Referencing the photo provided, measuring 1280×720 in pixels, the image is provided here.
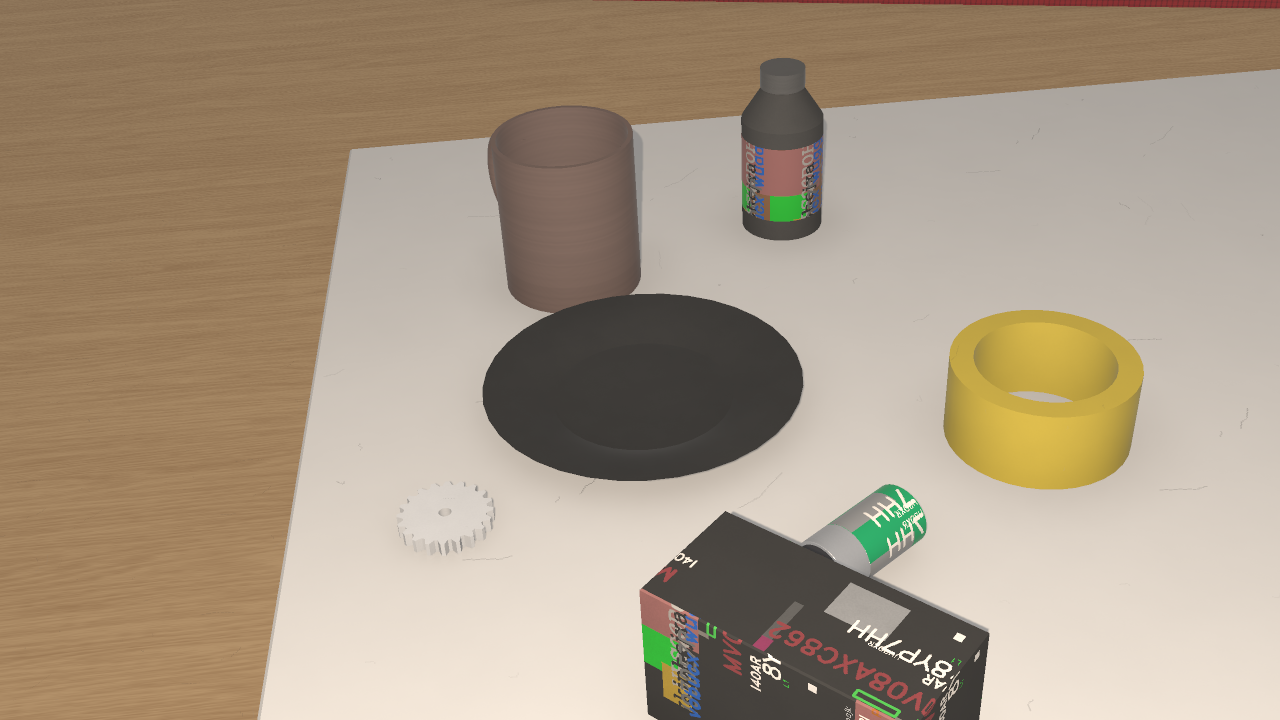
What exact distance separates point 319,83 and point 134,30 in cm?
65.7

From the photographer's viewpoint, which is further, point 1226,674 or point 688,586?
point 1226,674

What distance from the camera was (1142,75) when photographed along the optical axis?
10.137 ft

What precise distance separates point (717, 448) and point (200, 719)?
116.2cm

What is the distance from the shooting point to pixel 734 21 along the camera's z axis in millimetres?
3455

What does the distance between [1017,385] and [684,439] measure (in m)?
0.198

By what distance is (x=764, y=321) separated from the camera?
0.915 m

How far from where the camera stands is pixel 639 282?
96.2 centimetres

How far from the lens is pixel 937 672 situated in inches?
22.18

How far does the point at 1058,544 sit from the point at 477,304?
0.406 m

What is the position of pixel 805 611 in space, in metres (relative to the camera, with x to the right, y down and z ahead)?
(0.068, 0.103, 0.594)

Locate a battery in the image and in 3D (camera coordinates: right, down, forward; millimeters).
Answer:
(872, 531), at (113, 83, 703)

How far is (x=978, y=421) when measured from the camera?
768mm

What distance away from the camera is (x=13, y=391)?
232.2cm

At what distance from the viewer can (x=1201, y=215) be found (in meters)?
0.997

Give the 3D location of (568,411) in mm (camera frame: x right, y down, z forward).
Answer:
(-42, 30, 840)

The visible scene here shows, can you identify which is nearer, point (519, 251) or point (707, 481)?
point (707, 481)

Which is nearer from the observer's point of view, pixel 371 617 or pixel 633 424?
pixel 371 617
